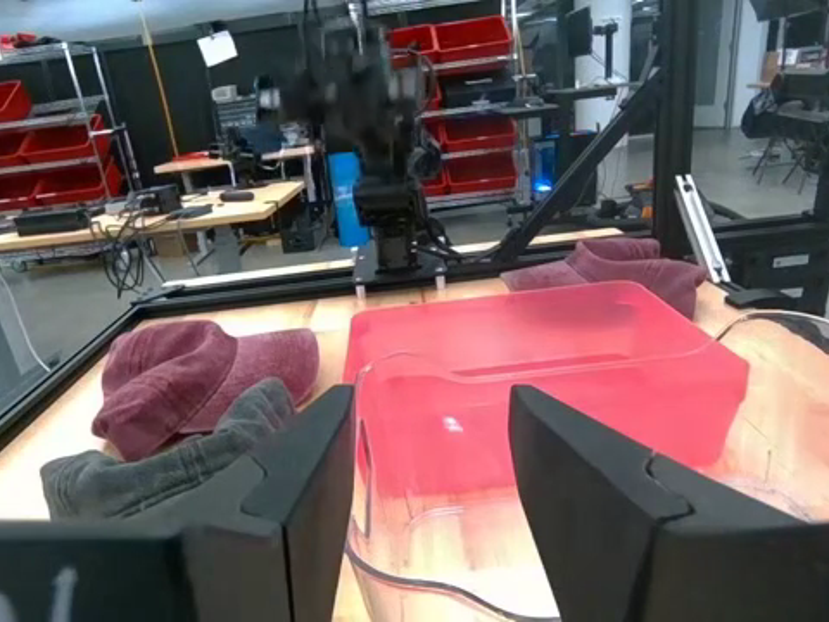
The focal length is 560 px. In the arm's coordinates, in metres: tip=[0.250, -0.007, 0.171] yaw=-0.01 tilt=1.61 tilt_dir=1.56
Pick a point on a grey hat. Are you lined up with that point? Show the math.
Grey hat: pixel (164, 458)
Where the gripper would land if it went straight down: below the picture
Error right in the picture ≈ -0.164 m
Error up in the picture ≈ 0.207 m
Picture right, in the arm's axes = (cos(yaw), sin(yaw)) = (cos(-0.01), sin(-0.01)) = (1.000, -0.010)
Picture up, in the arm's axes = (-sin(yaw), cos(yaw)) = (0.010, 1.000)
Move = error right * picture right + error up * picture up = -0.164 * (1.000, -0.010) + 0.207 * (0.010, 1.000) = (-0.162, 0.209) m
New position = tip + move = (0.250, -0.007) + (-0.162, 0.209) = (0.088, 0.202) m
Length of the move = sqrt((-0.162)^2 + 0.209^2) = 0.264 m
Lined up (within 0.02 m)? 0.264 >= 0.02, so no
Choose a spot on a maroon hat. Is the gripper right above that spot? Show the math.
Maroon hat: pixel (201, 374)
Where the gripper would land if it went straight down: below the picture
Error right in the picture ≈ -0.177 m
Error up in the picture ≈ 0.327 m
Picture right, in the arm's axes = (cos(yaw), sin(yaw)) = (cos(-0.01), sin(-0.01)) = (1.000, -0.010)
Picture up, in the arm's axes = (-sin(yaw), cos(yaw)) = (0.010, 1.000)
Move = error right * picture right + error up * picture up = -0.177 * (1.000, -0.010) + 0.327 * (0.010, 1.000) = (-0.174, 0.329) m
New position = tip + move = (0.250, -0.007) + (-0.174, 0.329) = (0.076, 0.322) m
Length of the move = sqrt((-0.174)^2 + 0.329^2) = 0.372 m
Lined up (within 0.02 m)? 0.372 >= 0.02, so no
